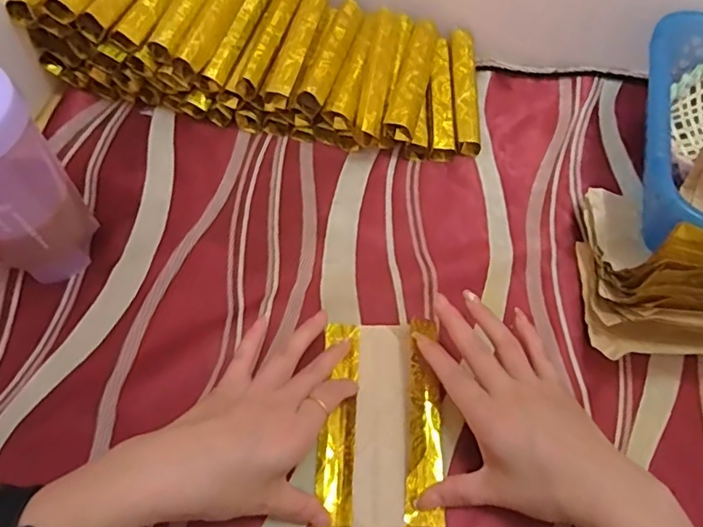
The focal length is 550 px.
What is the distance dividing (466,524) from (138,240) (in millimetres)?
331

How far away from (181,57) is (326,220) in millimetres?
179

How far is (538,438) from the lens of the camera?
0.317 metres

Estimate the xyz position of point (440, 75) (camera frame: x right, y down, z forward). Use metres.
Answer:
(0.085, -0.177, 0.521)

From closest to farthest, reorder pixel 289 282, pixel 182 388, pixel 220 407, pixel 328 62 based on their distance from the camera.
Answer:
1. pixel 220 407
2. pixel 182 388
3. pixel 289 282
4. pixel 328 62

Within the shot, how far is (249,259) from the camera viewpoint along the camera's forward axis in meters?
0.451

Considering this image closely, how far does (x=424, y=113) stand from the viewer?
0.506 meters

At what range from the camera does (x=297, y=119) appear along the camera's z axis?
1.658ft

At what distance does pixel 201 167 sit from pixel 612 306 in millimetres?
363

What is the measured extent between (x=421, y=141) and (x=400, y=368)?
206 millimetres

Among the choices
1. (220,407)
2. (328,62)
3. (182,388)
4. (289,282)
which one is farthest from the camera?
(328,62)

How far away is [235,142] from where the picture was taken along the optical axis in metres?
0.517

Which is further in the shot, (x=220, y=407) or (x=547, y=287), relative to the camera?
(x=547, y=287)

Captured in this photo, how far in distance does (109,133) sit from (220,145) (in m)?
0.102

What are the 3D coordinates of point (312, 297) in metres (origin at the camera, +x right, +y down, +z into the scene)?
(-0.029, 0.027, 0.429)

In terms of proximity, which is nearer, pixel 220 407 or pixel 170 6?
pixel 220 407

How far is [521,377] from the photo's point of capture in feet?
1.148

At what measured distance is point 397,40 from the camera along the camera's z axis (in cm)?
51.2

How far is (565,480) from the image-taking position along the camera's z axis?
0.990 ft

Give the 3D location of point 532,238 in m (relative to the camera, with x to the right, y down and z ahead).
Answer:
(0.153, -0.021, 0.454)

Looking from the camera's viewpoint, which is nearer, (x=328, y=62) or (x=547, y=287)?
(x=547, y=287)

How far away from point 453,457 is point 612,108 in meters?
0.371

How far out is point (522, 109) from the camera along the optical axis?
53.3 centimetres
